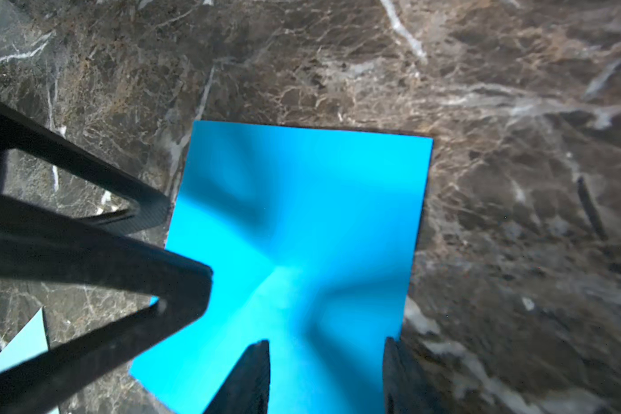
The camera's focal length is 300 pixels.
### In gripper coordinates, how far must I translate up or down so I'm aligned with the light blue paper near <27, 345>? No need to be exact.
Down by 3 inches

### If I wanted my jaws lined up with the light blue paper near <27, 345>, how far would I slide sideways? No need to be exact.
Left by 7 inches

